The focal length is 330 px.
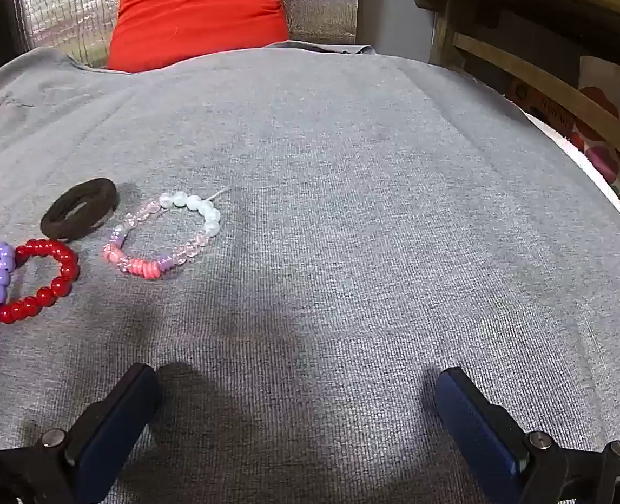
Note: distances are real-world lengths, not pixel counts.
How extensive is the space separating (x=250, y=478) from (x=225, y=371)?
38mm

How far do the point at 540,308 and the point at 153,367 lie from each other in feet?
0.54

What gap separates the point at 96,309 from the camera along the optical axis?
119 mm

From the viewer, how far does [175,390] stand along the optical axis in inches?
3.91

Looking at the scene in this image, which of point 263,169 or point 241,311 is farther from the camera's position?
point 263,169

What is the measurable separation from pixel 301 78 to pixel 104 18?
0.77 metres

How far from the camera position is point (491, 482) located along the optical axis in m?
0.06

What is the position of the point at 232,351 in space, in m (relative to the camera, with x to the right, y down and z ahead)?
(-0.027, 0.035, 0.112)

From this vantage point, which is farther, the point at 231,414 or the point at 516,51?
the point at 516,51

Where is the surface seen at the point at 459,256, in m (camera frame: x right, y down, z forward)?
(0.070, 0.001, 0.146)

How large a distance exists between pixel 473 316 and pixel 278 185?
0.12 metres

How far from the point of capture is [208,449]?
0.09 meters

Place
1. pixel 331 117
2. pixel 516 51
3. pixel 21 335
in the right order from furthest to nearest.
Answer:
pixel 516 51, pixel 331 117, pixel 21 335

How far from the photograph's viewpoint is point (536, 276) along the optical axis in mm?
137

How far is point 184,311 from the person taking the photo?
122 millimetres

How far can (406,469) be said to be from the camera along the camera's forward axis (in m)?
0.08

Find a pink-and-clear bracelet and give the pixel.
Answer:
(164, 236)

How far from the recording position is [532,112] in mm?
683
